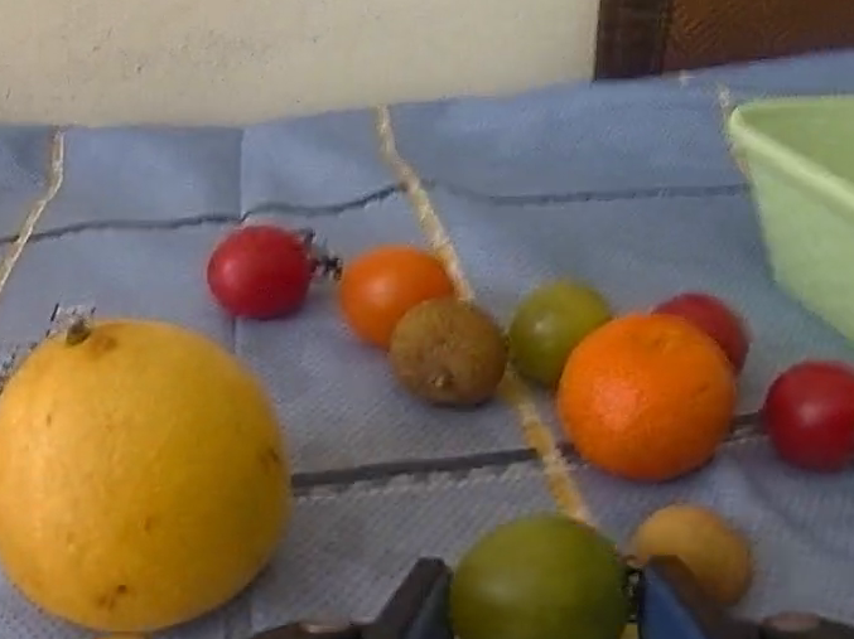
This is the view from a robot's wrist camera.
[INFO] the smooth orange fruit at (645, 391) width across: 4.2 cm
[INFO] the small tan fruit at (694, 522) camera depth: 18.7 cm
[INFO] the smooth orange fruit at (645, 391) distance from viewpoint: 21.4 cm
